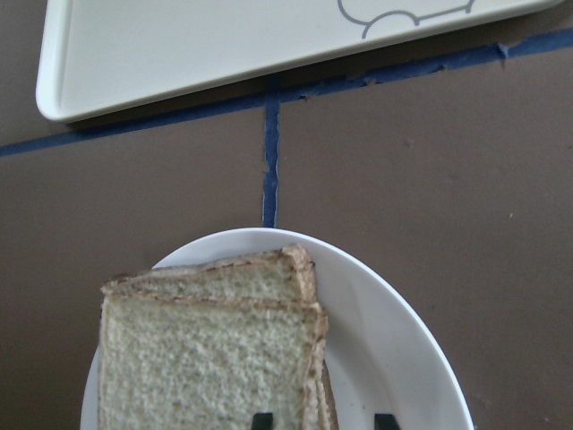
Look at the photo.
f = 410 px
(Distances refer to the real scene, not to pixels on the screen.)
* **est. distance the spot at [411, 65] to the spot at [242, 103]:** 104 millimeters
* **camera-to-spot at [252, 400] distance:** 164 millimeters
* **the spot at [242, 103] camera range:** 264 millimeters
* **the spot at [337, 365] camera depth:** 199 millimeters
